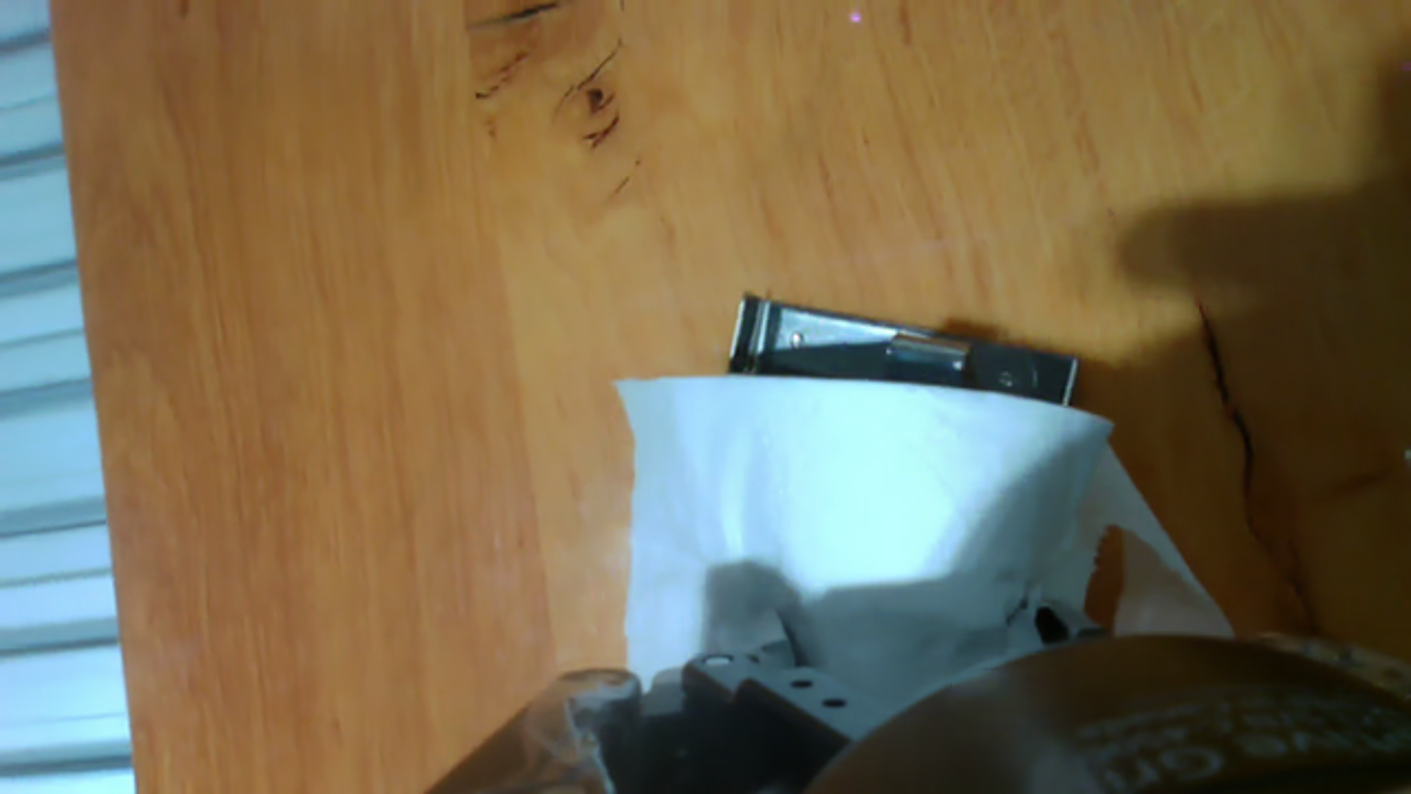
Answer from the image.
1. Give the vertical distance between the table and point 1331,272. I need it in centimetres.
0.0 centimeters.
